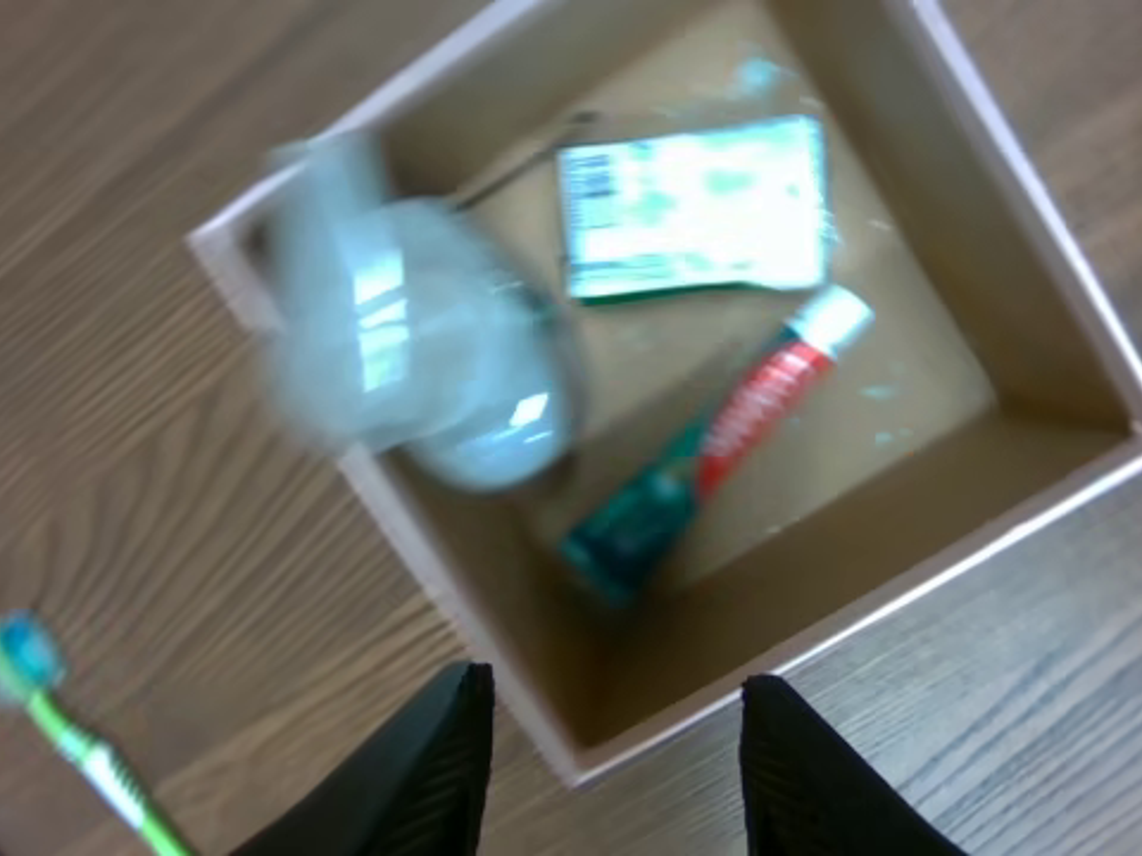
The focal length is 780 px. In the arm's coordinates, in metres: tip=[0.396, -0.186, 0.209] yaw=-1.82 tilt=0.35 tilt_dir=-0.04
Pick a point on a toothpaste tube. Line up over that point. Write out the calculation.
Toothpaste tube: at (617, 545)
Where the gripper would land: (650, 455)
Gap right in the image: about -0.012 m
Gap up in the image: about -0.034 m
Image right, in the arm's axes = (cos(yaw), sin(yaw)) = (cos(-1.82), sin(-1.82)) = (-0.247, -0.969)
Image up, in the arm's axes = (-sin(yaw), cos(yaw)) = (0.969, -0.247)
Move = gap right * image right + gap up * image up = -0.012 * (-0.247, -0.969) + (-0.034) * (0.969, -0.247) = (-0.030, 0.020) m
Target = tip + move = (0.396, -0.186) + (-0.030, 0.020) = (0.366, -0.166) m
Distance to move = sqrt((-0.030)^2 + 0.020^2) = 0.036 m
Lined up already (within 0.02 m)? 0.036 >= 0.02, so no
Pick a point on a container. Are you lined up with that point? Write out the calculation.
Container: at (986, 414)
Where the gripper would land: (650, 455)
Gap right in the image: about 0.127 m
Gap up in the image: about 0.018 m
Image right, in the arm's axes = (cos(yaw), sin(yaw)) = (cos(-1.82), sin(-1.82)) = (-0.247, -0.969)
Image up, in the arm's axes = (-sin(yaw), cos(yaw)) = (0.969, -0.247)
Move = gap right * image right + gap up * image up = 0.127 * (-0.247, -0.969) + 0.018 * (0.969, -0.247) = (-0.014, -0.128) m
Target = tip + move = (0.396, -0.186) + (-0.014, -0.128) = (0.382, -0.314) m
Distance to move = sqrt((-0.014)^2 + (-0.128)^2) = 0.129 m
Lined up (within 0.02 m)? 0.129 >= 0.02, so no
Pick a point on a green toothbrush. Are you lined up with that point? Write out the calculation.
Green toothbrush: at (8, 650)
Where the gripper would land: (650, 455)
Gap right in the image: about -0.283 m
Gap up in the image: about -0.094 m
Image right, in the arm's axes = (cos(yaw), sin(yaw)) = (cos(-1.82), sin(-1.82)) = (-0.247, -0.969)
Image up, in the arm's axes = (-sin(yaw), cos(yaw)) = (0.969, -0.247)
Move = gap right * image right + gap up * image up = -0.283 * (-0.247, -0.969) + (-0.094) * (0.969, -0.247) = (-0.021, 0.297) m
Target = tip + move = (0.396, -0.186) + (-0.021, 0.297) = (0.375, 0.111) m
Distance to move = sqrt((-0.021)^2 + 0.297^2) = 0.298 m
Lined up (within 0.02 m)? 0.298 >= 0.02, so no
